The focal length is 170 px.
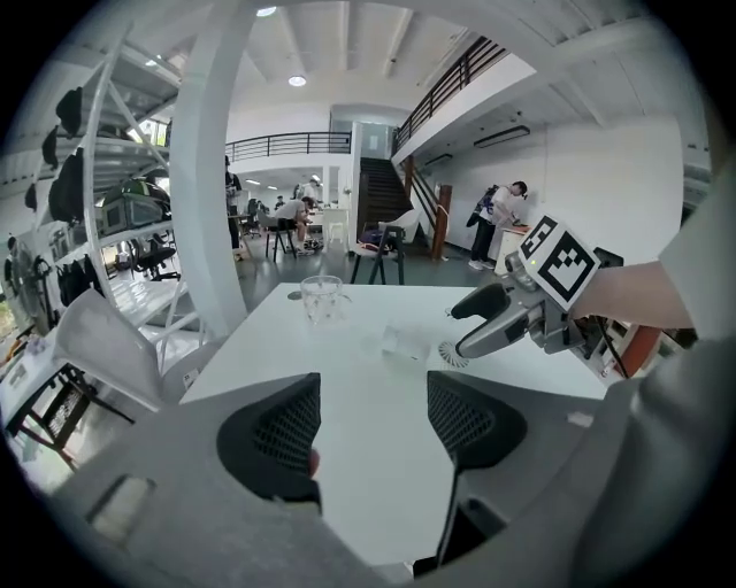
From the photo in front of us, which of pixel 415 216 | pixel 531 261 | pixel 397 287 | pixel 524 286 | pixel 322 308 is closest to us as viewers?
pixel 531 261

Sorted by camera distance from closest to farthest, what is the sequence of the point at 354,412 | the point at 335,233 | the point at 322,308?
the point at 354,412 < the point at 322,308 < the point at 335,233

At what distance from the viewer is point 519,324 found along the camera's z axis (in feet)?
0.49

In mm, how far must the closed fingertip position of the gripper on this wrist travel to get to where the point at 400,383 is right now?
168

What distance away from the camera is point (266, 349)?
282 millimetres

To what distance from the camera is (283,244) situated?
2.71 meters

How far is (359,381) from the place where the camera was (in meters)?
0.24

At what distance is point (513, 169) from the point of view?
2203 millimetres

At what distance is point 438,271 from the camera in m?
2.36

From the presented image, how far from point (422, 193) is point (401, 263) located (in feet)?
9.79

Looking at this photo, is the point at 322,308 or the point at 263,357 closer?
the point at 263,357

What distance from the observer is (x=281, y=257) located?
255.7 cm

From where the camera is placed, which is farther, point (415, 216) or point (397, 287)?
point (415, 216)

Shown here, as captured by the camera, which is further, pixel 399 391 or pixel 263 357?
pixel 263 357

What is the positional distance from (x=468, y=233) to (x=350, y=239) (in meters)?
2.89

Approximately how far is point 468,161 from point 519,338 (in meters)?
4.79

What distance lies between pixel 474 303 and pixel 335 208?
2.80m

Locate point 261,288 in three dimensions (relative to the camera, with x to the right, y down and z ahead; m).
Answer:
(-1.115, 0.004, 1.602)

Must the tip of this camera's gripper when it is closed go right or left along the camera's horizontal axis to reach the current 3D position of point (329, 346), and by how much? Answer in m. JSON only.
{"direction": "left", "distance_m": 0.085}

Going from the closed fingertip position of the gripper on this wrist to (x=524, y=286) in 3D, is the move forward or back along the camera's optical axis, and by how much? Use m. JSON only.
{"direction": "forward", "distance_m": 0.046}

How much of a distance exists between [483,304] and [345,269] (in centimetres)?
205.5

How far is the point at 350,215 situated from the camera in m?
2.53

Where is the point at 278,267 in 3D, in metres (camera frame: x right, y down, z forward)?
(-1.252, -0.292, 2.192)

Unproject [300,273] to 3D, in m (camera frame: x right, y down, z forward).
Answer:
(-0.841, -0.175, 1.990)

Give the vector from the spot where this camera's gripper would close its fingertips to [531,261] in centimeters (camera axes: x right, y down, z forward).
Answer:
(15.2, -8.0, 2.5)

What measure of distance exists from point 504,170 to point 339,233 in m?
3.33

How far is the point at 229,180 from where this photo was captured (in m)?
1.85
